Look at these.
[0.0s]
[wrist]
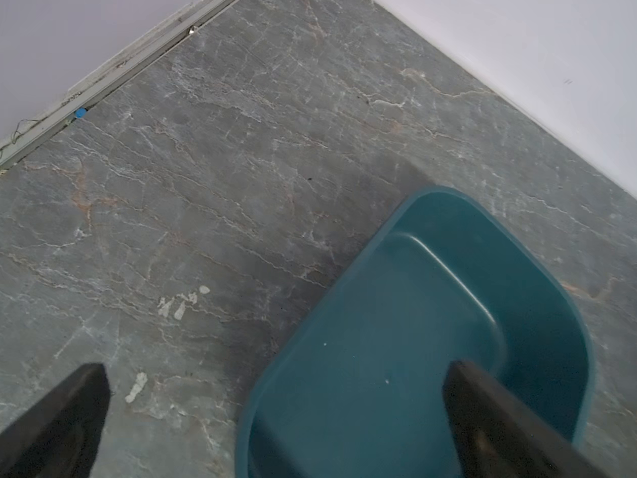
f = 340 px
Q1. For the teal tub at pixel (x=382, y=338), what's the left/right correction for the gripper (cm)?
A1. Right: 9.1 centimeters

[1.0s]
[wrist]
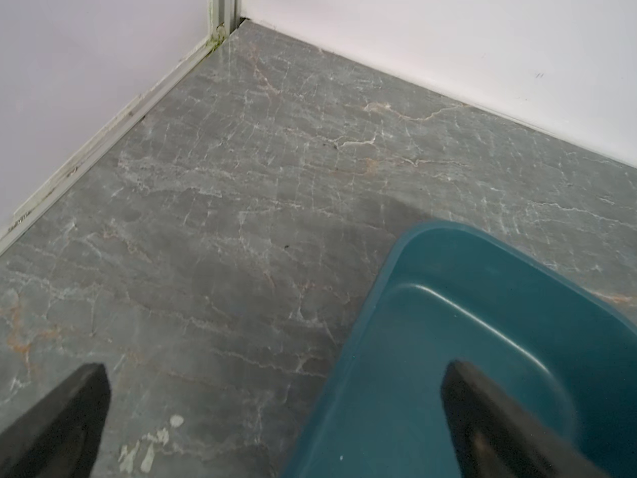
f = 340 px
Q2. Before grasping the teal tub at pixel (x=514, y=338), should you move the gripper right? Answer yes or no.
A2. Yes

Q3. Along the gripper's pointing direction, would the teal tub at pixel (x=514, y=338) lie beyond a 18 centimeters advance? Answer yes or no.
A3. No

